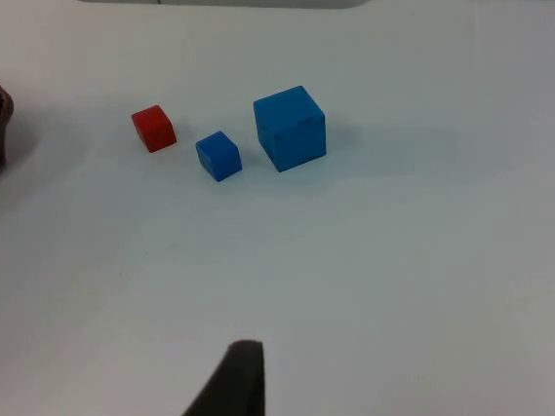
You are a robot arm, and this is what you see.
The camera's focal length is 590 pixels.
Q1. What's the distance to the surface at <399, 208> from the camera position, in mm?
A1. From where the picture was taken, the surface at <399, 208> is about 506 millimetres away.

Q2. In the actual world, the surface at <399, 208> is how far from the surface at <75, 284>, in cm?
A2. A straight line from the surface at <399, 208> to the surface at <75, 284> would be 27.4 centimetres long.

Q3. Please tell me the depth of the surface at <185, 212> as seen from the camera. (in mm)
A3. The distance between the lens and the surface at <185, 212> is 524 millimetres.

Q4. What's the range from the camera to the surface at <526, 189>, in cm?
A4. The distance between the lens and the surface at <526, 189> is 50.9 centimetres.

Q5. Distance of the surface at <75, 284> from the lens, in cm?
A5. From where the picture was taken, the surface at <75, 284> is about 48.1 centimetres away.

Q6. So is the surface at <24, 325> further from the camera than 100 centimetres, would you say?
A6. No

